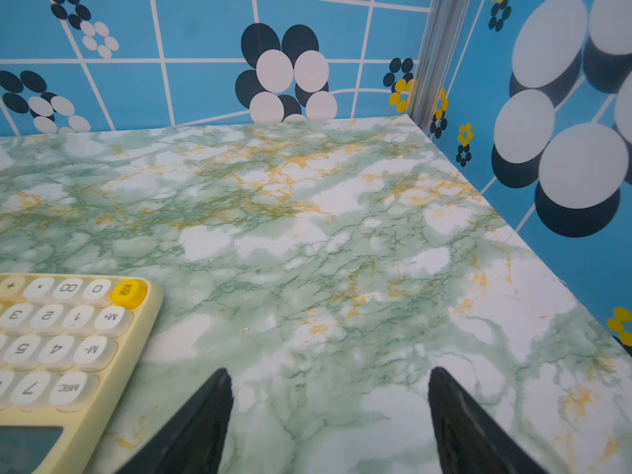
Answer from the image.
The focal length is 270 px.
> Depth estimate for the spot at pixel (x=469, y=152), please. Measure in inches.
Approximately 15.3 in.
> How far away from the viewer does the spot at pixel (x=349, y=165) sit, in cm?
It's about 33.4 cm away.
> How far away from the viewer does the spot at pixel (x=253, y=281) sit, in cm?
Depth: 21.9 cm.
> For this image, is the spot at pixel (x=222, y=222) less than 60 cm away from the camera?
Yes
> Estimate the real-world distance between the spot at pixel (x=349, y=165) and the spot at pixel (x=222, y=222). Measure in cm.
Close to 16.8 cm.
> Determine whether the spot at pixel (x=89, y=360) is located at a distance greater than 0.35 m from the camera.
No
